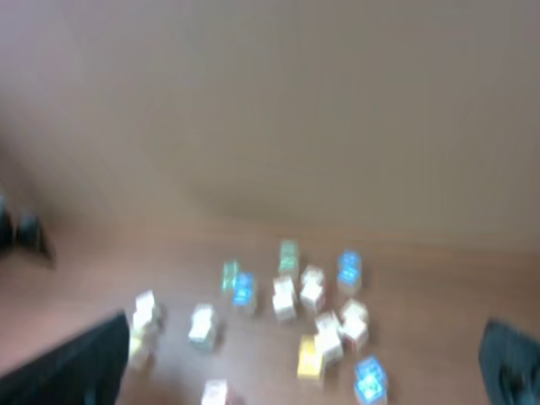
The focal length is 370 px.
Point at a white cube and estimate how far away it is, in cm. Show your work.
Position in the image: (312, 293)
Opposite edges: (312, 284), (312, 312)
Apparent size = 312 - 284 = 28 px
Physical size: about 4.6 cm
Distance = focal length * physical size / apparent size = 370 * 4.6 / 28 = 60.8 cm
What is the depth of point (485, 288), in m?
0.551
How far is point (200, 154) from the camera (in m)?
0.698
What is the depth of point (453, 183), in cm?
57.0
